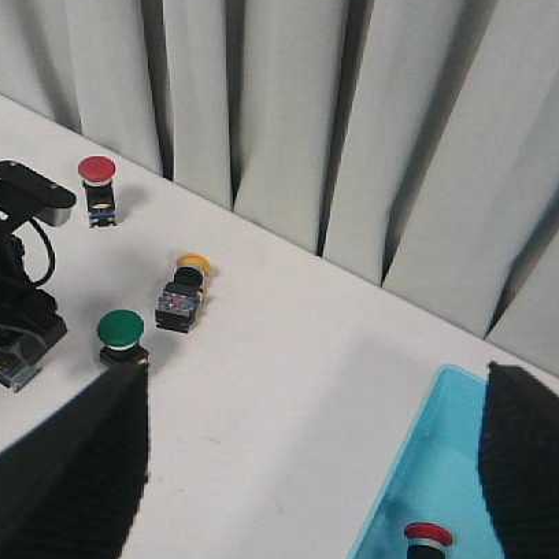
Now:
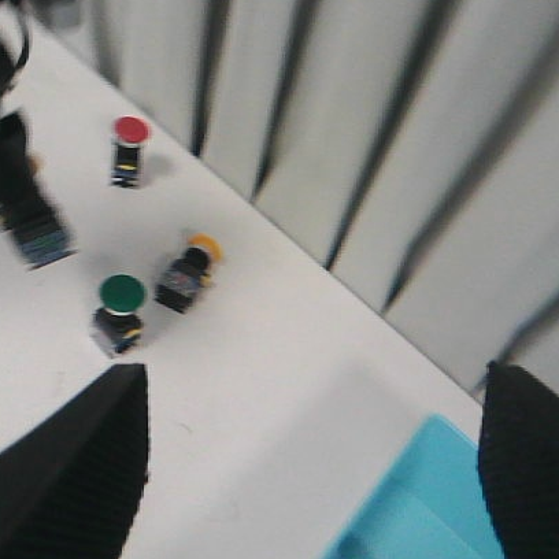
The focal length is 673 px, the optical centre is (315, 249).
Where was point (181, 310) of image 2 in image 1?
[184, 330]
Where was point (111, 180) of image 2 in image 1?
[89, 222]
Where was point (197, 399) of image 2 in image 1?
[220, 408]
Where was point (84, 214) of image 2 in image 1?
[72, 260]
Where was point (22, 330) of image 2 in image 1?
[38, 384]
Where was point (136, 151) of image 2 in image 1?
[106, 188]
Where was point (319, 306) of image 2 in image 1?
[318, 293]
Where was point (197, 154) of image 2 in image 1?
[169, 176]
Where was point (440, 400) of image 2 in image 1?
[454, 354]
